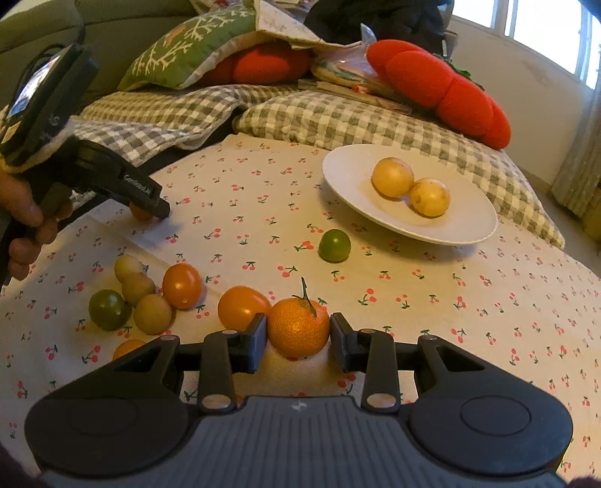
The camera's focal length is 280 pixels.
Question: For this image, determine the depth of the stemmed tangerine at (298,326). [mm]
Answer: 134 mm

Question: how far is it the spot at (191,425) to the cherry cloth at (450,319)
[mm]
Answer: 220 mm

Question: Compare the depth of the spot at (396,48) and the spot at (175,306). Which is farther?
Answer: the spot at (396,48)

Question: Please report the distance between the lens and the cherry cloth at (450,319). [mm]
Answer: 206 mm

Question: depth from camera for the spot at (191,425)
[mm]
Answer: 48 mm

